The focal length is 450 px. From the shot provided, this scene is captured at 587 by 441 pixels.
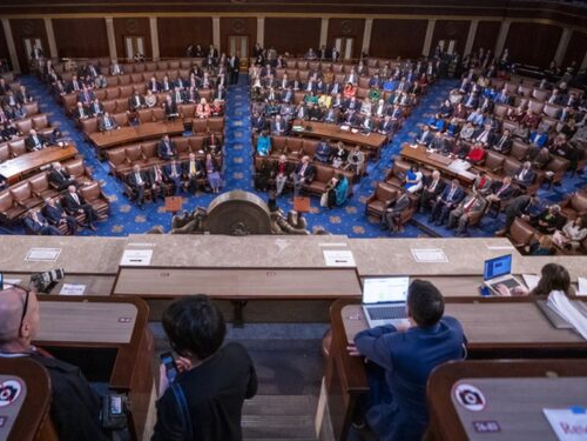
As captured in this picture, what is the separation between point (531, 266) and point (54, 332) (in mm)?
4979

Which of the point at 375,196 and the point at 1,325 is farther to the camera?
the point at 375,196

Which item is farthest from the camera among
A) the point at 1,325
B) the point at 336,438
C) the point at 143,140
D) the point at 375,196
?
the point at 143,140

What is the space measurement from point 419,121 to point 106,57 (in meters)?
13.9

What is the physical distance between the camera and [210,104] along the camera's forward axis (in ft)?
47.6

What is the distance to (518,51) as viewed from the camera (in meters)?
21.4

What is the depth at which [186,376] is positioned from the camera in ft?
6.99

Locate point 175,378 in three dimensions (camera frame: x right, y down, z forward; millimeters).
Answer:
(-595, 790, 2214)

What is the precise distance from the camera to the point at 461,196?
1094 cm

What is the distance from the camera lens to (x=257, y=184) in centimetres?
1197

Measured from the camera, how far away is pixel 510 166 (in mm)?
12003

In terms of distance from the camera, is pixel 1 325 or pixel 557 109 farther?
pixel 557 109

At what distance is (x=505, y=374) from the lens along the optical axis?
2345 millimetres

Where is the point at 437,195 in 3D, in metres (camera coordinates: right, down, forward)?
(3.37, -0.59, 11.30)

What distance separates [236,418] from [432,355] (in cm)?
114

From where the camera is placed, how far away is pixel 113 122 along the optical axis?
12.9m

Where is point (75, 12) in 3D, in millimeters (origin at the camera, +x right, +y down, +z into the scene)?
(-9459, -9045, 18623)

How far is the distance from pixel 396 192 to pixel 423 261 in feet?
18.7

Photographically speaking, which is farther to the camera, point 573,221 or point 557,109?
point 557,109

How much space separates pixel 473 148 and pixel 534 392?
11250mm

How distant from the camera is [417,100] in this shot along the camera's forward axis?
17.3m

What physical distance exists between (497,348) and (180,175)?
9.47 metres

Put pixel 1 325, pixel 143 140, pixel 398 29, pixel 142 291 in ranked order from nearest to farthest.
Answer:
pixel 1 325
pixel 142 291
pixel 143 140
pixel 398 29
